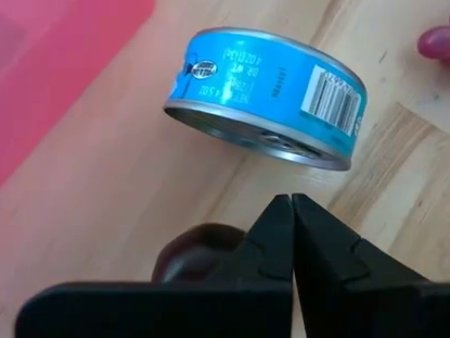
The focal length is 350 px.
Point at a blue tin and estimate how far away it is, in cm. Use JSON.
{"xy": [268, 99], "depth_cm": 11.8}
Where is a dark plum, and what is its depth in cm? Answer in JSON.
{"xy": [194, 253], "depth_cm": 15.6}
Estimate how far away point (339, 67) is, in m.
0.126
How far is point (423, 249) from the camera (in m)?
0.203
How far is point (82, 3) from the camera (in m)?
0.140
